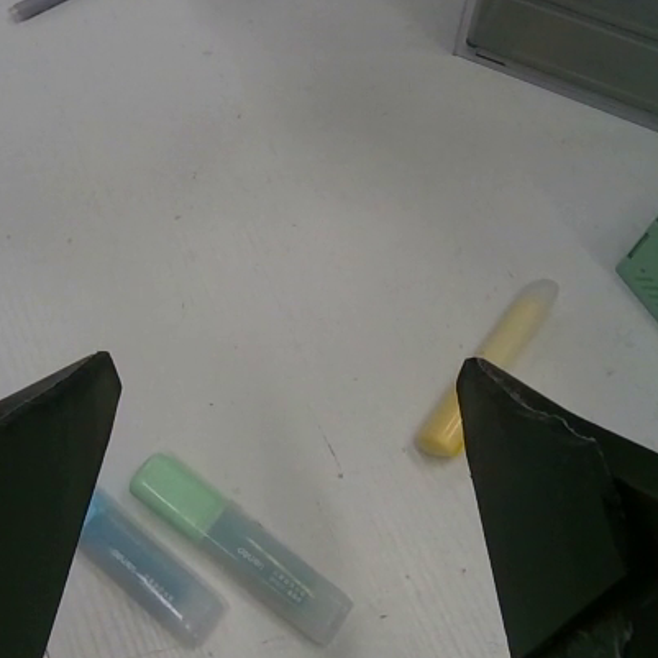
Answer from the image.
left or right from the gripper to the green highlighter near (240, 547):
left
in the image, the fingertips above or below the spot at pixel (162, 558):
above
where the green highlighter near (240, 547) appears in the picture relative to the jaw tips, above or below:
below
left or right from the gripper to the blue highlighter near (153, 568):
left
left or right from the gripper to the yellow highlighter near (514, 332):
right
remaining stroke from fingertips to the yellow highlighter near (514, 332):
5 in
